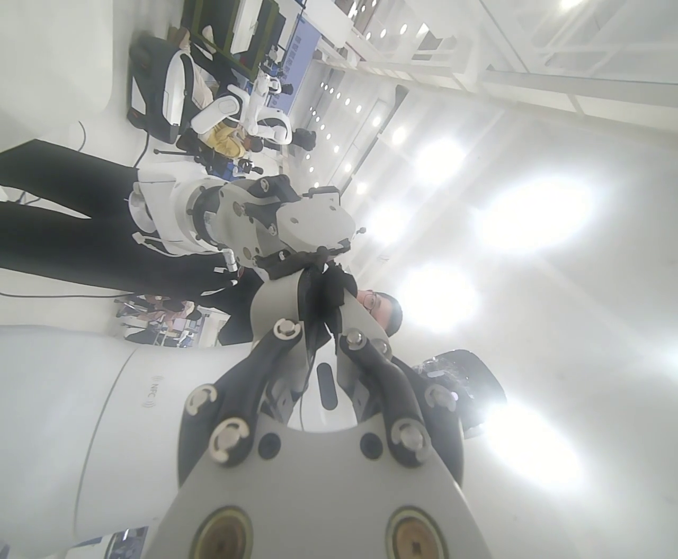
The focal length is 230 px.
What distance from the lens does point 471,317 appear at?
4.77 m

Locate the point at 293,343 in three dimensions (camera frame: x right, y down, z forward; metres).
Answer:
(-0.012, 0.025, 0.088)

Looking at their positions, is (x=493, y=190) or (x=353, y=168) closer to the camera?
(x=493, y=190)

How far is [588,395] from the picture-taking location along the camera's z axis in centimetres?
354.3

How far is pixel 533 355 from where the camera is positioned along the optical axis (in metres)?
4.07

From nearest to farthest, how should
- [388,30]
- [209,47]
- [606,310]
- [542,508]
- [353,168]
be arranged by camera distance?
[209,47], [606,310], [542,508], [388,30], [353,168]

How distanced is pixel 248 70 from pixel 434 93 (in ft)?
16.48

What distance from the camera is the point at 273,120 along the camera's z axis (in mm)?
2130

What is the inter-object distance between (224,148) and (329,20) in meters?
4.40

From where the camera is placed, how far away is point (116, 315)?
332.2 cm

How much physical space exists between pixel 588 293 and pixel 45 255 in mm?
5450

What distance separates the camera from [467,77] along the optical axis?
4.43 m

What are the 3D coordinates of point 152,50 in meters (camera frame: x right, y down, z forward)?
(-1.271, -1.670, 1.731)

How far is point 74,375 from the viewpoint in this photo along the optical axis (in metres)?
0.27

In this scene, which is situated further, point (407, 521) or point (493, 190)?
point (493, 190)

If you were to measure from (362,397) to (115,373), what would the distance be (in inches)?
13.54

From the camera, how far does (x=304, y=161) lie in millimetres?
7784

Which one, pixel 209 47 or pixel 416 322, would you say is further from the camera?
pixel 416 322

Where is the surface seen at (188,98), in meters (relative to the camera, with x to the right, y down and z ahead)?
(-1.209, -1.570, 2.072)

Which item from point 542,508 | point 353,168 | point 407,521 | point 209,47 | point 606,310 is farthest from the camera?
point 353,168

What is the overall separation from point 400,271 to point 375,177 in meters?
2.70

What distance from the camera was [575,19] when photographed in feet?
11.59

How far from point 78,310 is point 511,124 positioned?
22.245 feet
